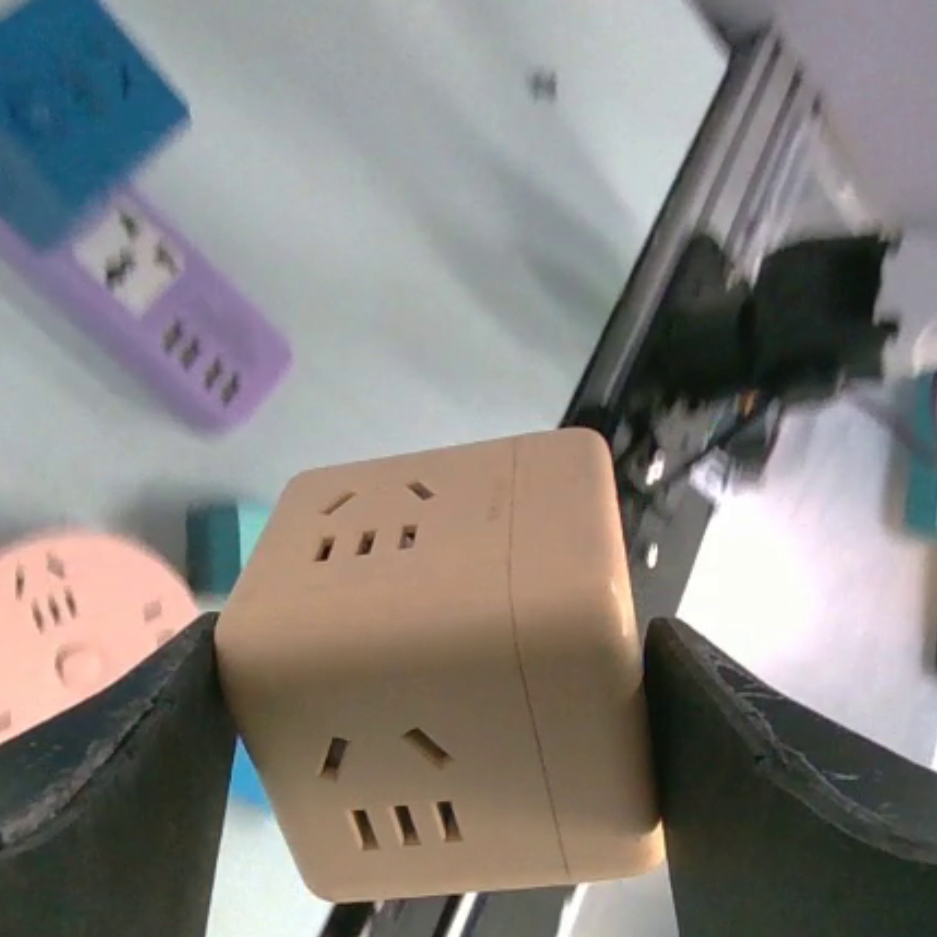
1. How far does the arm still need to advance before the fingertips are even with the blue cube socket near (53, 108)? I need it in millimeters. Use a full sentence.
Only counting the approach direction, the blue cube socket near (53, 108) is forward of the fingertip plane by 214 millimeters.
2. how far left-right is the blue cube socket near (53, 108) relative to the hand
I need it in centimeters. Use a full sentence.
The lateral offset of the blue cube socket near (53, 108) from the gripper fingertips is 12.9 centimeters left.
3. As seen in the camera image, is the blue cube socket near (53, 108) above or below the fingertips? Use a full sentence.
In the camera image, the blue cube socket near (53, 108) is above the fingertips.
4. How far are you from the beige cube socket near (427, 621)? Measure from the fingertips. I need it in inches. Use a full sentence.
From the fingertips, the distance to the beige cube socket near (427, 621) comes to 1.1 inches.
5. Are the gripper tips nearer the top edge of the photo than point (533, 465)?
No.
